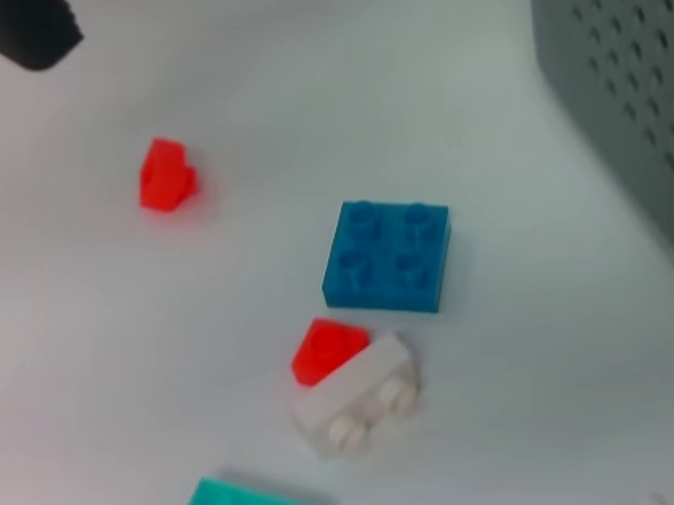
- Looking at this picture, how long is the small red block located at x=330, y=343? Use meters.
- 0.018 m
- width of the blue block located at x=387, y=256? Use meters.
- 0.031 m
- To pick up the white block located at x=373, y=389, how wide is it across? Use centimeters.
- 1.6 cm
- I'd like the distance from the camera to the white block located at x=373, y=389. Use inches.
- 9.2 in
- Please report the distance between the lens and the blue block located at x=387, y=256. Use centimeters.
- 26.1 cm
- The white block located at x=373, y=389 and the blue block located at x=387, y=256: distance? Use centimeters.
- 4.2 cm
